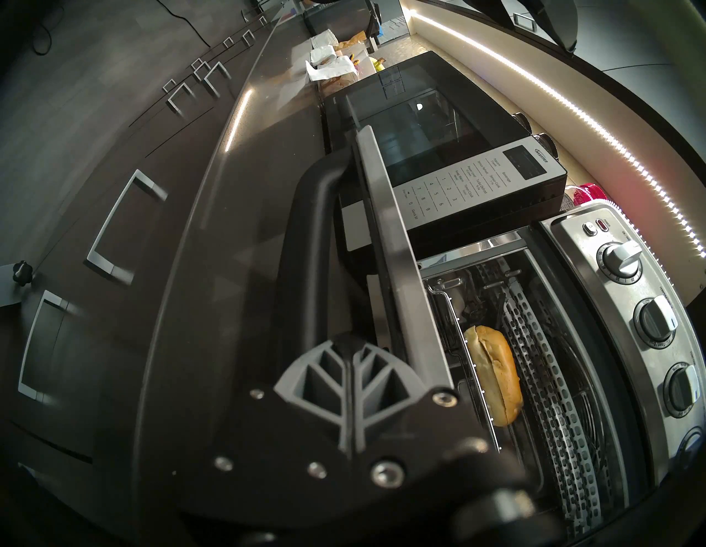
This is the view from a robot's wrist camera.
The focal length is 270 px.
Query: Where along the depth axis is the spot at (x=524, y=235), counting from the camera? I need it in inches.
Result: around 11.7 inches
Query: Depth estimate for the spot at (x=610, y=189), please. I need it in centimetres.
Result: around 59.1 centimetres
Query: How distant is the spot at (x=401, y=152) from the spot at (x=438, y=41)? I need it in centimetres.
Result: around 154.2 centimetres
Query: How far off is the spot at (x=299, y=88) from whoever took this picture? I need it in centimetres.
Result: around 49.8 centimetres
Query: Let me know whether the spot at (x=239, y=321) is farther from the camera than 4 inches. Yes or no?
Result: yes
